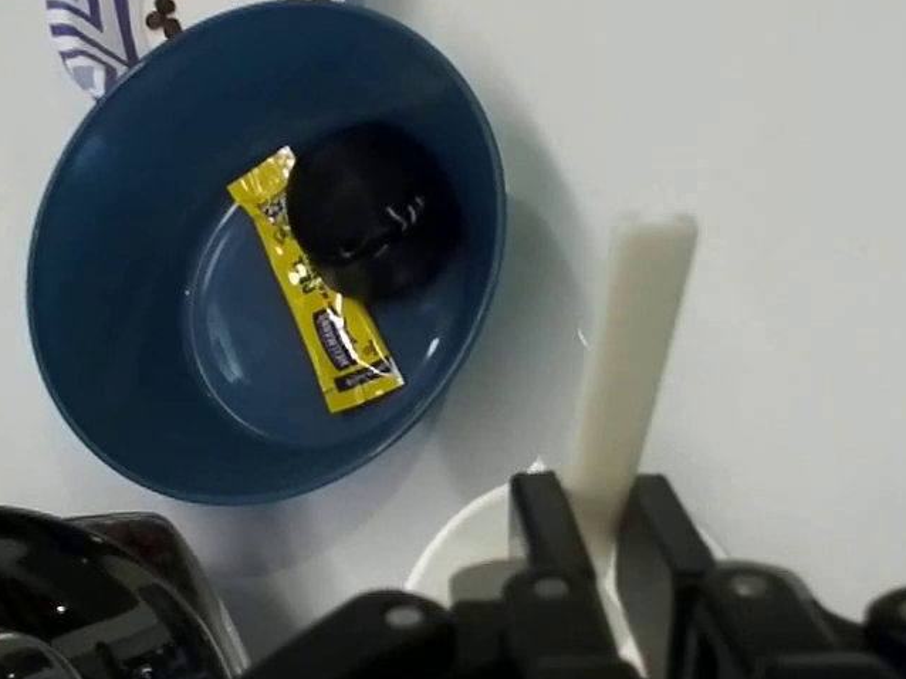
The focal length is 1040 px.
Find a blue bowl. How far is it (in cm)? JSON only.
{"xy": [178, 374], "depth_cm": 41.5}
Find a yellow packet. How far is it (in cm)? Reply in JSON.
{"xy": [354, 367], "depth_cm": 39.1}
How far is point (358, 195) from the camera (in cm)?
34.9
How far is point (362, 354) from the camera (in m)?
0.392
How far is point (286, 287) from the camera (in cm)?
40.5
